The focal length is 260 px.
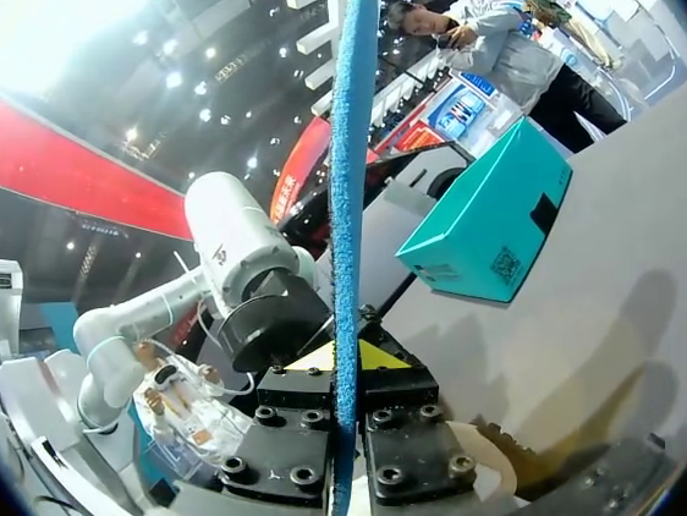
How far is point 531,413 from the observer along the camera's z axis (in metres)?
0.150

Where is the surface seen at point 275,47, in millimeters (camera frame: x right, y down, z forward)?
(-1537, -4640, 4192)

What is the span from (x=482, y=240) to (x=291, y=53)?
6.465 m

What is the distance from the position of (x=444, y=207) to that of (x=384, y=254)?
6.436 ft

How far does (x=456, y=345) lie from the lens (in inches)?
14.30

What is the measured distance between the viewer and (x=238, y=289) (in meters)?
0.243

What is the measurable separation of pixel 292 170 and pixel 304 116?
1574mm

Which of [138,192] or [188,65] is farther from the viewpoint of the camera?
[138,192]

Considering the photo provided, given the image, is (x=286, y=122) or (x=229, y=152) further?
(x=286, y=122)

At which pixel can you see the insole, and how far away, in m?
(350,212), 0.066 m

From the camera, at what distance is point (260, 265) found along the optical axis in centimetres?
24.4

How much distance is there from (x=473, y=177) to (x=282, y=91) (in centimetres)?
617.7

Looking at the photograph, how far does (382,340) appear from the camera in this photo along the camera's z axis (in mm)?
196

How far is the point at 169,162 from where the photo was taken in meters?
4.420

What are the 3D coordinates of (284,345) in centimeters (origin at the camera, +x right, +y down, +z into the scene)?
(-4.6, 6.8, 19.1)

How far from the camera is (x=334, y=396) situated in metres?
0.077

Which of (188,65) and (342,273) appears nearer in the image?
(342,273)

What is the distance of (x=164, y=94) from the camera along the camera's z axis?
3424mm
